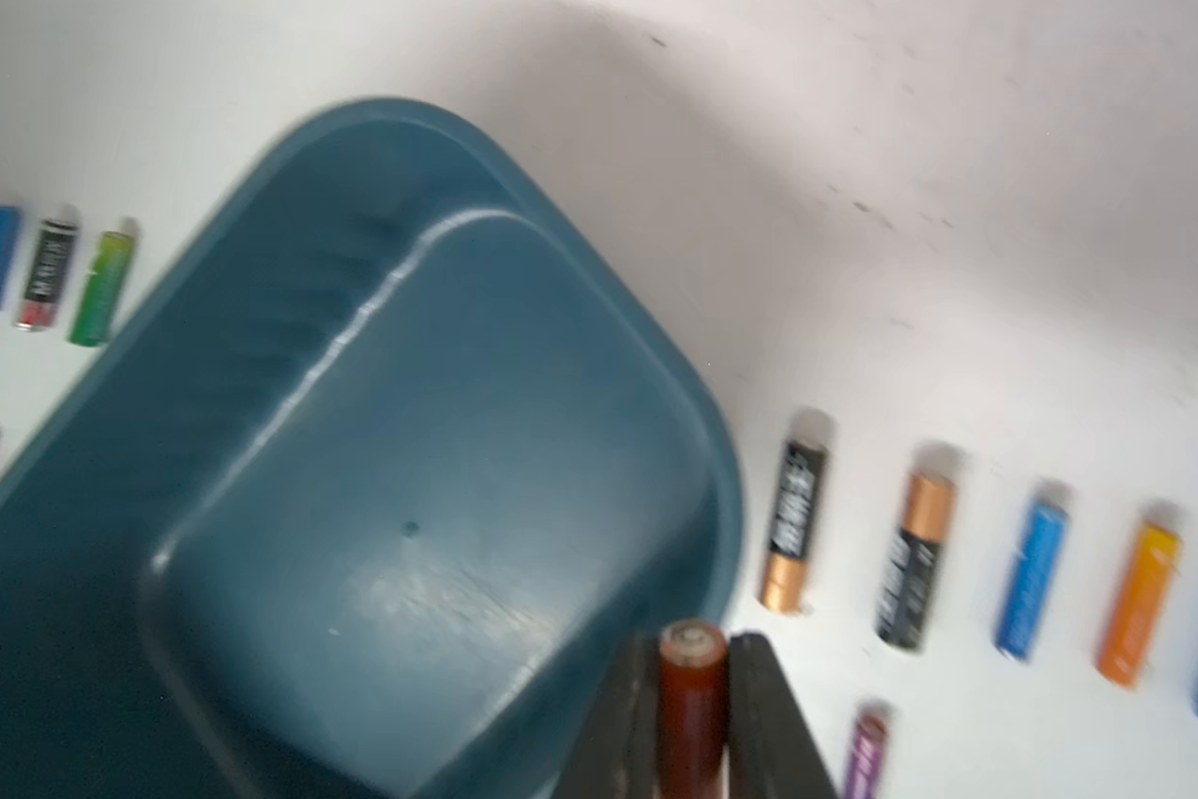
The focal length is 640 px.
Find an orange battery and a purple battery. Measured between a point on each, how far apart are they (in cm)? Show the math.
Orange battery: pixel (1159, 548), depth ~ 18.3 cm
Purple battery: pixel (870, 724), depth ~ 19.9 cm
Offset in the image plane ~ 9.7 cm
Depth offset = 19.9 - 18.3 = 1.6 cm
Distance = sqrt(offset in the image plane**2 + depth offset**2) = sqrt(9.7**2 + 1.6**2) = 9.8 cm
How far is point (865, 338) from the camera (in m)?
0.202
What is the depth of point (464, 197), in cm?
22.0
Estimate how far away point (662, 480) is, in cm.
21.2
